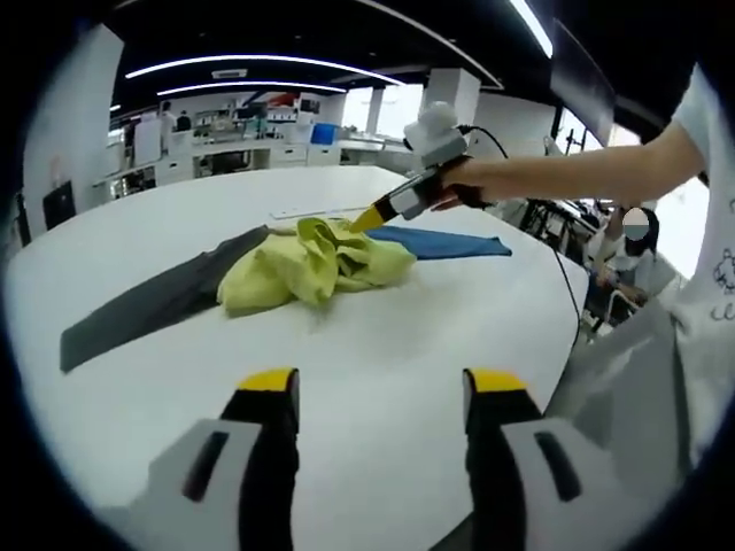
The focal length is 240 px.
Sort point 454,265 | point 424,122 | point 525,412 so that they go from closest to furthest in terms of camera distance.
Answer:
point 525,412
point 424,122
point 454,265

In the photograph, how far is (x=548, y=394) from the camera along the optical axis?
0.705 ft

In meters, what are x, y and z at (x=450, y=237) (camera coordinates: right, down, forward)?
(0.175, -0.078, 0.567)

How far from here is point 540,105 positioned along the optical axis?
3290 mm

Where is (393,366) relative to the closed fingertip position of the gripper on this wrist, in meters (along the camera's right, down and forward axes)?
(0.018, 0.052, 0.115)

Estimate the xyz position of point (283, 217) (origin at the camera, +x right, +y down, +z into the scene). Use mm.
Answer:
(-215, -116, 509)

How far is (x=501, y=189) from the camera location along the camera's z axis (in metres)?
0.26

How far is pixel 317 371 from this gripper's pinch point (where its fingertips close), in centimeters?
12.2

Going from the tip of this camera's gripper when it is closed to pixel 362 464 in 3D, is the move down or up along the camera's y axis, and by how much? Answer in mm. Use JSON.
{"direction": "down", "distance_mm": 106}

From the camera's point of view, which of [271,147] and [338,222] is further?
[271,147]

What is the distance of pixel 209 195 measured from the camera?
59.7cm

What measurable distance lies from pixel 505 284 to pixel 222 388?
18.63 inches

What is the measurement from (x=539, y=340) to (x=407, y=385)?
22.9cm

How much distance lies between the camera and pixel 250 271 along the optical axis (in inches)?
11.42

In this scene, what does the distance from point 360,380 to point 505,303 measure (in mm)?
281

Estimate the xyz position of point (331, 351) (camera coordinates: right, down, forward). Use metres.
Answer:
(-0.050, 0.088, 0.243)

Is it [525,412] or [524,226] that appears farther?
[524,226]

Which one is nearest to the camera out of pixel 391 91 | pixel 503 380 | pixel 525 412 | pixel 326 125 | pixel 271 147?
pixel 525 412

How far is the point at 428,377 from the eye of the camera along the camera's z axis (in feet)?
0.77

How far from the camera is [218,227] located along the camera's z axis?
0.43 m

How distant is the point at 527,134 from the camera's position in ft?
12.30

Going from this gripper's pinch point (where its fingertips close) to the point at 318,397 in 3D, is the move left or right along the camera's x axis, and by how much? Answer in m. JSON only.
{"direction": "left", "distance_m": 0.052}

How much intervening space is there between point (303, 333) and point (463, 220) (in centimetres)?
61.1

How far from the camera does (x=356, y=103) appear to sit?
19.727 ft

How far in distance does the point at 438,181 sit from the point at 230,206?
534 mm

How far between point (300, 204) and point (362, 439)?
564 mm

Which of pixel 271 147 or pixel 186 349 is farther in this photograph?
pixel 271 147
